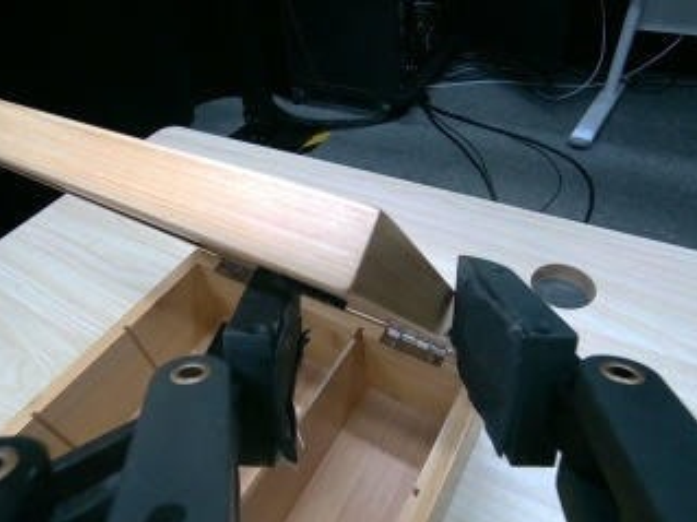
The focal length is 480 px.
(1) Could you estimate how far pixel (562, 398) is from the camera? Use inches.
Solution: 2.8 inches
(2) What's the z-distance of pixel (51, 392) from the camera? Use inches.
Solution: 10.8 inches
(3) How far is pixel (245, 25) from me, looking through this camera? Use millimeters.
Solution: 1449 millimeters
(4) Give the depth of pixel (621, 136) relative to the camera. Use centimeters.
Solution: 153.1 centimeters
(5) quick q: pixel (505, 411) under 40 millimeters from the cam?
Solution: No
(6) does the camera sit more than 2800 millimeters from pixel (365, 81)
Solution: No
